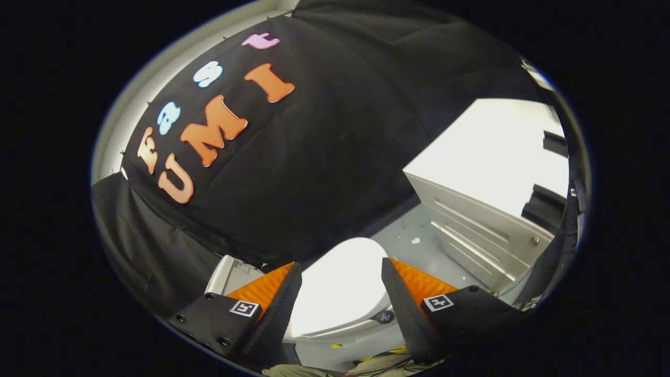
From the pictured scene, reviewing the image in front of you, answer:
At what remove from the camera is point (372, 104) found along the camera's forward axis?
2.664ft

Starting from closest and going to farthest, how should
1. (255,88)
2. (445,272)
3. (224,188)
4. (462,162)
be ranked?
(462,162)
(445,272)
(255,88)
(224,188)

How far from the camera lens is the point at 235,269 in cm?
51.2

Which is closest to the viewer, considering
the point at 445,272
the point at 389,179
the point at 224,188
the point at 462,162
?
the point at 462,162

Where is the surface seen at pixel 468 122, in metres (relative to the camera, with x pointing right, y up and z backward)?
(0.328, 0.215, -0.306)

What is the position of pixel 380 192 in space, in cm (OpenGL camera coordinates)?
(25.7, 1.8, -106.9)

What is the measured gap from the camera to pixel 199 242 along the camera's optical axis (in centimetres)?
87.9

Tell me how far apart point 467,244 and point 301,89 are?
1.033 meters

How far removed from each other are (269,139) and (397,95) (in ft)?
2.523

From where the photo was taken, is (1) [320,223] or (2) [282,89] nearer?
(2) [282,89]

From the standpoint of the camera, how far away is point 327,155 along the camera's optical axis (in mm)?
899

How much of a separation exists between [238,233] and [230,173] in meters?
0.491

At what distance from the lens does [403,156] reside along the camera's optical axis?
96.5 centimetres

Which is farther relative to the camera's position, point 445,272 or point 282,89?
point 282,89

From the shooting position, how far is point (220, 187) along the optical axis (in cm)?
82.9

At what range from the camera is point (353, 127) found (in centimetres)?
85.6

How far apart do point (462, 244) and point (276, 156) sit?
2.986 feet

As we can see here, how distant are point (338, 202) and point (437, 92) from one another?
1029 mm

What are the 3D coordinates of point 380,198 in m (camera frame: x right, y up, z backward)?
(0.266, -0.024, -1.093)

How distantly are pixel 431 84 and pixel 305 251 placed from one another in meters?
1.562

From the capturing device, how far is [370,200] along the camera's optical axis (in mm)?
1085

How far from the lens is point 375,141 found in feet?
2.978

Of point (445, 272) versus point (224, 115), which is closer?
point (445, 272)
